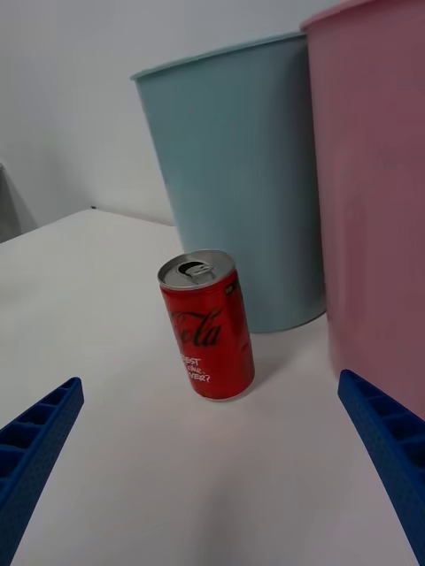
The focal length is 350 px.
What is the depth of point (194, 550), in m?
0.180
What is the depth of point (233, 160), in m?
0.239
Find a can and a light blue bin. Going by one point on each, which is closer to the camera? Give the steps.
Can: pixel (206, 324), depth ~ 22.0 cm
Light blue bin: pixel (239, 177), depth ~ 24.5 cm
Compare the depths: 22.0 < 24.5
Closer: can
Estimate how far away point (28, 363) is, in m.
0.351
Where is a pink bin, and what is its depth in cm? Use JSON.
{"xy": [377, 195], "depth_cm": 15.7}
